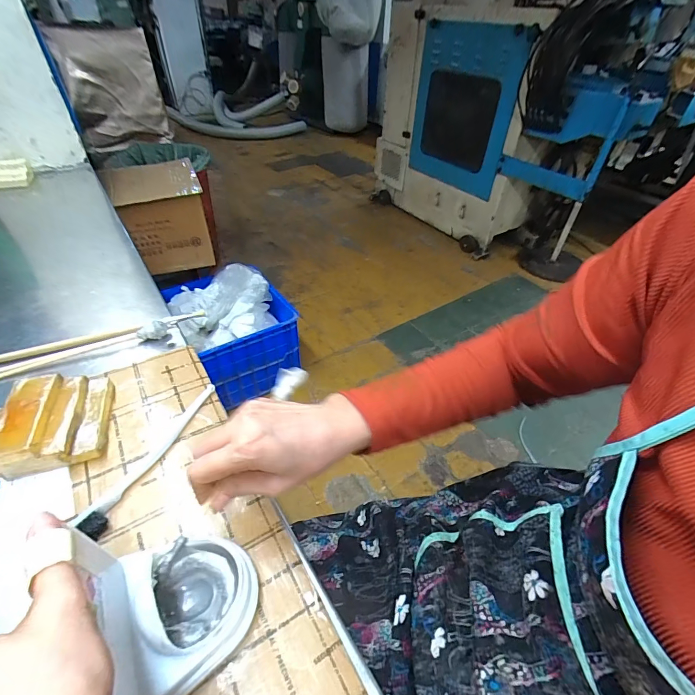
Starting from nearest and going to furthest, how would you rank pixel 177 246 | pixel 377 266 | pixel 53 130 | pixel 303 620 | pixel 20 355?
pixel 303 620, pixel 20 355, pixel 53 130, pixel 177 246, pixel 377 266

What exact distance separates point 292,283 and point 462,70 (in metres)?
1.50

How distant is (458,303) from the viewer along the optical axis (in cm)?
201.8

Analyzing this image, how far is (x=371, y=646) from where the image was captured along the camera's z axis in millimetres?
309

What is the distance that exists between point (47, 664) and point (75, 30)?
7.042 feet

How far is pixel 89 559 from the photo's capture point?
25.1cm

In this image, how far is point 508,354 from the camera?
360mm

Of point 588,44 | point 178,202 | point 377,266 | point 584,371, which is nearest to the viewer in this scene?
point 584,371

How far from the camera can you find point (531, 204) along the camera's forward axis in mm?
2335

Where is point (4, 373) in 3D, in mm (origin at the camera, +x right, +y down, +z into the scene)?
(-405, 31, 436)

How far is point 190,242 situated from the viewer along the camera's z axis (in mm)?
1295

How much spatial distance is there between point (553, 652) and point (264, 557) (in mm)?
213

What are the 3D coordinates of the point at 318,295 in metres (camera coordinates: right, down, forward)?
(-0.159, -0.288, 2.034)

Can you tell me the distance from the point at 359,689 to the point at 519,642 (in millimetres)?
121

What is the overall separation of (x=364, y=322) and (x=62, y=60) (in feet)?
5.63

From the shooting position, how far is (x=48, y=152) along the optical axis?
0.94 meters

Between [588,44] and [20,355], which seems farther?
[588,44]

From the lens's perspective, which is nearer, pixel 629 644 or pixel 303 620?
pixel 629 644

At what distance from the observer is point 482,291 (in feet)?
6.94

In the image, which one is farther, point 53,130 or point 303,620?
point 53,130

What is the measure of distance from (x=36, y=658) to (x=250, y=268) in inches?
55.77

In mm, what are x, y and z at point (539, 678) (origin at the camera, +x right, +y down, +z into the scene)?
(125, 215, 240)

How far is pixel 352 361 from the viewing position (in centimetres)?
161.6
